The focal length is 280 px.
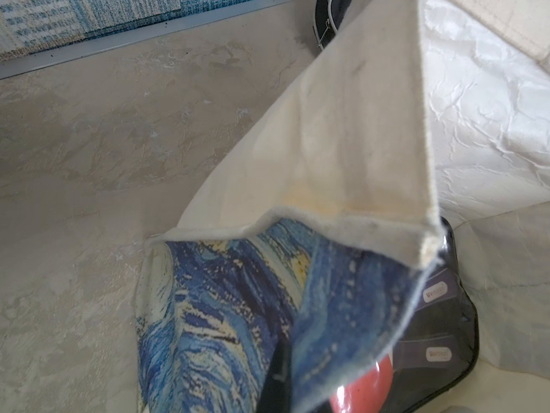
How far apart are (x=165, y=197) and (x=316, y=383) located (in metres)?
0.28

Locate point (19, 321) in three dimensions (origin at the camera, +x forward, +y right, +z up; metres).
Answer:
(0.271, -0.226, -0.095)

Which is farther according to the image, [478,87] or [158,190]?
[158,190]

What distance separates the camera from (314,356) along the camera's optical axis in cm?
7.5

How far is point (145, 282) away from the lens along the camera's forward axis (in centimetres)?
29.1

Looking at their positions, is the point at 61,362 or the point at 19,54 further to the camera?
the point at 19,54

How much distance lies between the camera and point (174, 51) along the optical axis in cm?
37.2

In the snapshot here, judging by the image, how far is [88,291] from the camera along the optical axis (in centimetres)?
28.4

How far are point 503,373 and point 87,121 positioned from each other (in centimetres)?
51.1

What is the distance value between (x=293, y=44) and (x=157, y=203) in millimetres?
288

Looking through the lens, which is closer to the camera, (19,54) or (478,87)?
(478,87)

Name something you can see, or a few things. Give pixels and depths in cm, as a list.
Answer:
- red paddle (362, 397): 23.5 cm

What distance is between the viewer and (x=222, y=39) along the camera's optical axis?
1.281ft

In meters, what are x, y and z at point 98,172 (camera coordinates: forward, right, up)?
(0.315, -0.189, 0.036)

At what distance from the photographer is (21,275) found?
28.0cm

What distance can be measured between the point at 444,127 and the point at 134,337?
317 millimetres

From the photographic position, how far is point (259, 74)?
0.39 metres

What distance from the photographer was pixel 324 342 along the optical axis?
74 millimetres
